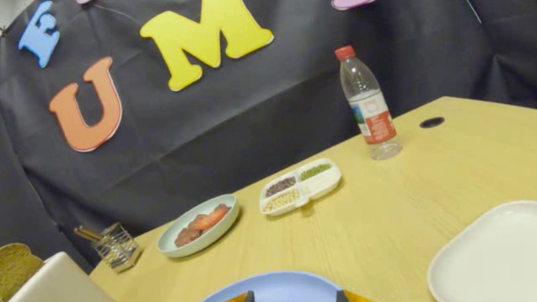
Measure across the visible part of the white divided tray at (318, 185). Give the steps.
Actual span ≈ 17.6 cm
Edge pixels: (260, 205), (338, 168)
Span in pixels = sqrt((338 - 260)^2 + (205 - 168)^2) = 86 px
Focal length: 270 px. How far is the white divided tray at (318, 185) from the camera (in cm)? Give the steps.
Depth = focal length * actual span / span in pixels = 270 * 17.6 / 86 = 55.3 cm
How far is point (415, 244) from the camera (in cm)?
25.8
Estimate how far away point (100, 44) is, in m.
0.641
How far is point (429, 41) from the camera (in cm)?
75.0
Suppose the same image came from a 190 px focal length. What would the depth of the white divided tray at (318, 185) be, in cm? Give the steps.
Depth = focal length * actual span / span in pixels = 190 * 17.6 / 86 = 38.9 cm
